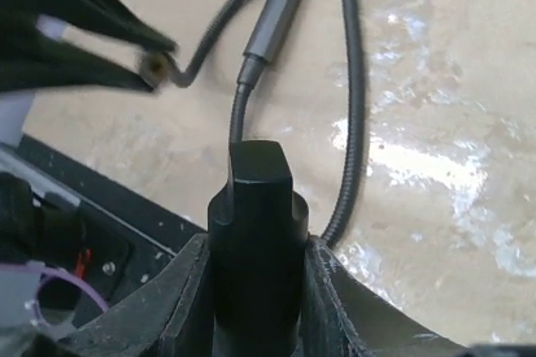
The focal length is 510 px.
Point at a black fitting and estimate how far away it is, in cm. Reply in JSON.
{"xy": [257, 216], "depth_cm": 11.7}
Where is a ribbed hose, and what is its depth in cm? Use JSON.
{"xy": [354, 53], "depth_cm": 44.8}
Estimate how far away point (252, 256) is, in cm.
12.1
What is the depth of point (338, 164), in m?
0.445
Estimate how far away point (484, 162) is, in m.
0.374
